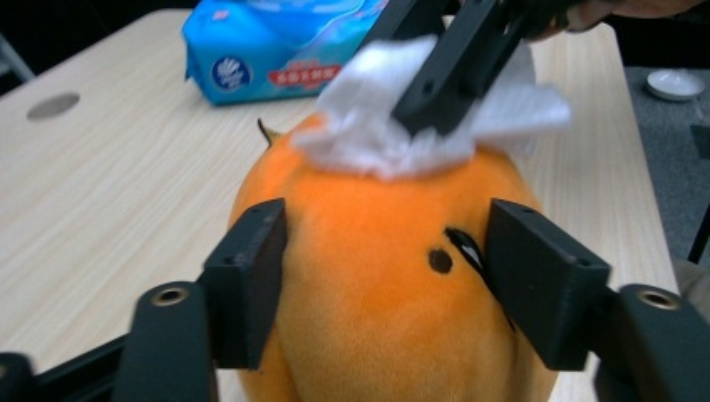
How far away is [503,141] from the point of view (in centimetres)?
11.5

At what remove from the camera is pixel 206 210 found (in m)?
0.24

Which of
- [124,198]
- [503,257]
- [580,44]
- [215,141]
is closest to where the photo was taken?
[503,257]

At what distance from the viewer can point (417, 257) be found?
0.09 m

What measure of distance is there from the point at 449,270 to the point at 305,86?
254mm

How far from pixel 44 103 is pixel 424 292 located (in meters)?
0.46

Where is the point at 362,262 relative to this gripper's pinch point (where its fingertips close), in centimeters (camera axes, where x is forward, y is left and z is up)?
(-2.5, 0.8, -0.7)

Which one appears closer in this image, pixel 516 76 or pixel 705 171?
pixel 516 76

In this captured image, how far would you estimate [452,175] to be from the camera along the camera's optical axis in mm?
107

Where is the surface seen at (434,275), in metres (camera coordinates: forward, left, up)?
(0.092, -0.020, -0.019)

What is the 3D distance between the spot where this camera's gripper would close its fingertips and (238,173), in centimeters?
17.7

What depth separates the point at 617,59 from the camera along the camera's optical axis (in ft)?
1.02

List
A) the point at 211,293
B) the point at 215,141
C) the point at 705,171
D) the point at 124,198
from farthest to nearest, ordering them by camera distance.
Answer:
the point at 705,171, the point at 215,141, the point at 124,198, the point at 211,293

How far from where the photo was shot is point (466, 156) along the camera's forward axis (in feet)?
0.36

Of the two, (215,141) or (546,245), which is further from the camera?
(215,141)

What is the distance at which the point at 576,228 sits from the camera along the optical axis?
19.9 centimetres

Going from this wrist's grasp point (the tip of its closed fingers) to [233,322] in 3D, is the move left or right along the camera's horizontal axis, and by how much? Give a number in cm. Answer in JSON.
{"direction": "left", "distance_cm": 3.2}

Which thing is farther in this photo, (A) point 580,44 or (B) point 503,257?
(A) point 580,44

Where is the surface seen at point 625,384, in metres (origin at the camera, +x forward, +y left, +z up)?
(0.060, -0.045, -0.030)

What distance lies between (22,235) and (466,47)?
301mm

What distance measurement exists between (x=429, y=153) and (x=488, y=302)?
0.136 feet

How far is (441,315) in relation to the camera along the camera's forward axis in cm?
8.8

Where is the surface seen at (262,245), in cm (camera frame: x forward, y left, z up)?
(7.2, 1.8, -0.9)

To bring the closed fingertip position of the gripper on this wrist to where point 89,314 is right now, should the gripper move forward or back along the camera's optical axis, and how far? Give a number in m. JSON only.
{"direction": "forward", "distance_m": 0.082}

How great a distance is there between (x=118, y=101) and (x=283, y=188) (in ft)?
1.17

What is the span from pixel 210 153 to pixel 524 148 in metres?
0.24

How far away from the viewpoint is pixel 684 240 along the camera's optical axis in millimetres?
898
